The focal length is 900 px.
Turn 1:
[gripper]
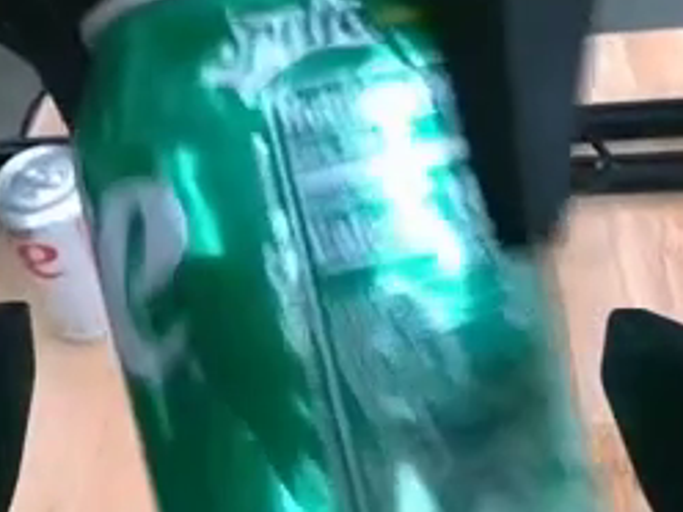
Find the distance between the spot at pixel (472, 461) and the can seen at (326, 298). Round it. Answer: About 1 inch
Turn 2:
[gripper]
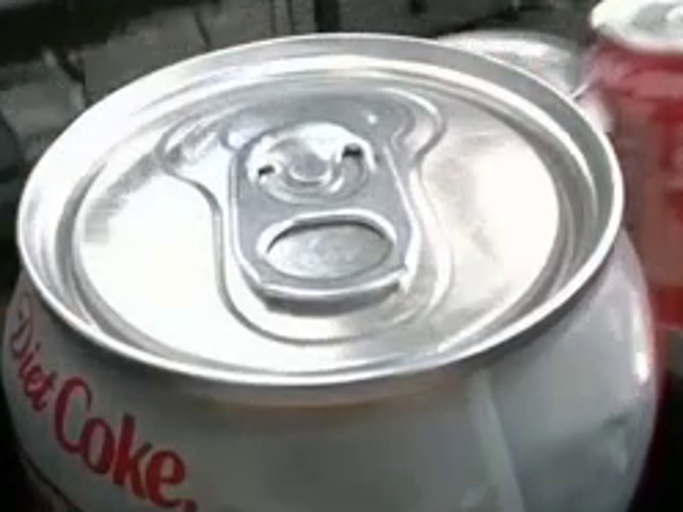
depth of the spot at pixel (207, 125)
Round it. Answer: About 3 inches
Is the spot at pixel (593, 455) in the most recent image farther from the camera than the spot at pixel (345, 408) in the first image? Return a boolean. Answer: False
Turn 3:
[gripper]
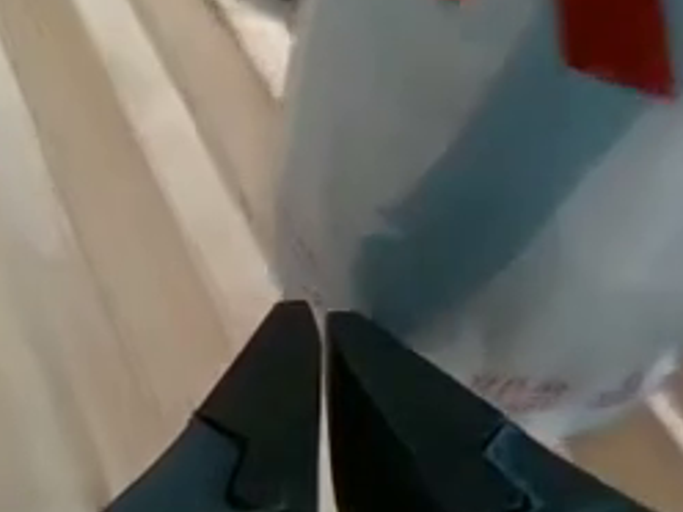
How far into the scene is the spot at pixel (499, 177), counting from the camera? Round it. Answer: About 3 inches
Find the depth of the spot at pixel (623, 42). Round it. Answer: About 3 inches
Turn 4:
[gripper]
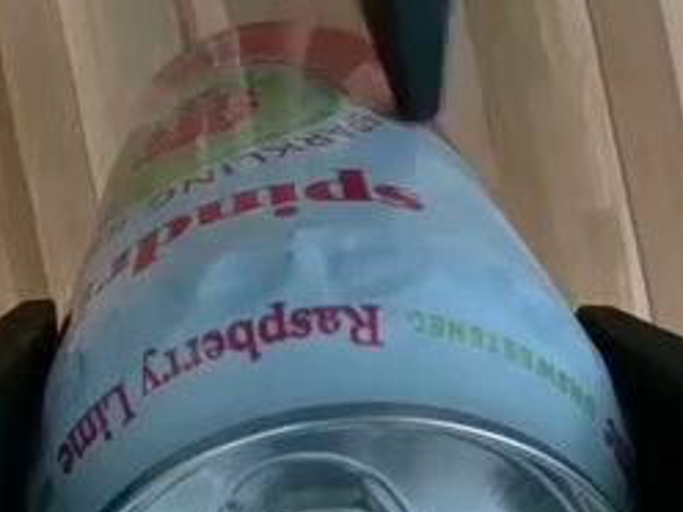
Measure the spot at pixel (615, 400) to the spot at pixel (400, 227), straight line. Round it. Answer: About 1 inch
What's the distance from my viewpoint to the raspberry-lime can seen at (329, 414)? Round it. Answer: About 3 inches
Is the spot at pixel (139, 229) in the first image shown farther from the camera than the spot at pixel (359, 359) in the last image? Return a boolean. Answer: True
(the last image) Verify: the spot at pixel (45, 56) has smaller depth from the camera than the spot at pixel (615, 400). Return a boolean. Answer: False
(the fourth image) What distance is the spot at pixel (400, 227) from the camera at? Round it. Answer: About 3 inches
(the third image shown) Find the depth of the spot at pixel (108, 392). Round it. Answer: About 5 inches
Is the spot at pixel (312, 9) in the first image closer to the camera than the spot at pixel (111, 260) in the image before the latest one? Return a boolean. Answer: True
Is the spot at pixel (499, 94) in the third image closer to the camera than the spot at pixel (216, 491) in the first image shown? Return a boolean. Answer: True
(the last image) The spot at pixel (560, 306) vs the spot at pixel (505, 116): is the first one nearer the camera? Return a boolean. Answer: True
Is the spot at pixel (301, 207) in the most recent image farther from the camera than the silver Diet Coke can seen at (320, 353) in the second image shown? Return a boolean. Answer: True
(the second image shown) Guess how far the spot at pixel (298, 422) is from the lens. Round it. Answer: About 3 inches
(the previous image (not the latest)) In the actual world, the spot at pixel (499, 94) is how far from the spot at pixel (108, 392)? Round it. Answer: About 3 inches
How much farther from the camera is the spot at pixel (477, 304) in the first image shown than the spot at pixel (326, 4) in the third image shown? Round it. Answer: 1 inch
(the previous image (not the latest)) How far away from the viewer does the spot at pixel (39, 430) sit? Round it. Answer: About 5 inches
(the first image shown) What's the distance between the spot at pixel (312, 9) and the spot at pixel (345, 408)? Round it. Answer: About 2 inches
